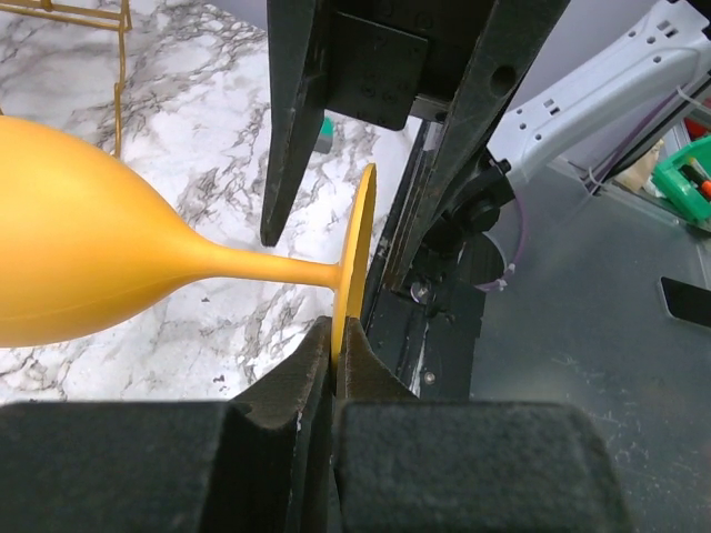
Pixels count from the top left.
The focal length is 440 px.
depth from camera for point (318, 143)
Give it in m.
~0.558 m
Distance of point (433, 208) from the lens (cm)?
~15.4 cm
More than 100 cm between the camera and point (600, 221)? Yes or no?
No
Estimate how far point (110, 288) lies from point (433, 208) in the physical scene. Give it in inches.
~4.3 in
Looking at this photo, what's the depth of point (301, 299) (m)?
~0.450 m
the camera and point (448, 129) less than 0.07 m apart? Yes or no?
No
